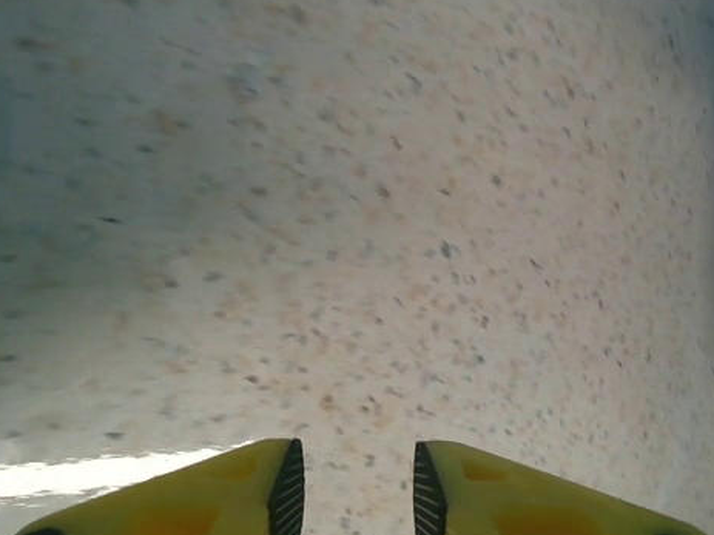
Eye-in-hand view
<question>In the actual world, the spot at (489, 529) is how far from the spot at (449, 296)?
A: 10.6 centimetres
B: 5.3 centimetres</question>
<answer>A</answer>
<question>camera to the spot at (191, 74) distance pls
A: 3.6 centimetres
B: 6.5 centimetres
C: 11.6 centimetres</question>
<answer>C</answer>
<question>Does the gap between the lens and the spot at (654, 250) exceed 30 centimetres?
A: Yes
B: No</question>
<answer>B</answer>
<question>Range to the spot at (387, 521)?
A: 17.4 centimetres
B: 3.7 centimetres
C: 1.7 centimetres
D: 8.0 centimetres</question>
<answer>A</answer>
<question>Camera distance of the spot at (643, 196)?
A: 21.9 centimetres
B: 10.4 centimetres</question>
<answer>A</answer>
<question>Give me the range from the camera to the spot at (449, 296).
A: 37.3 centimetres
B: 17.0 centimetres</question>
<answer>B</answer>
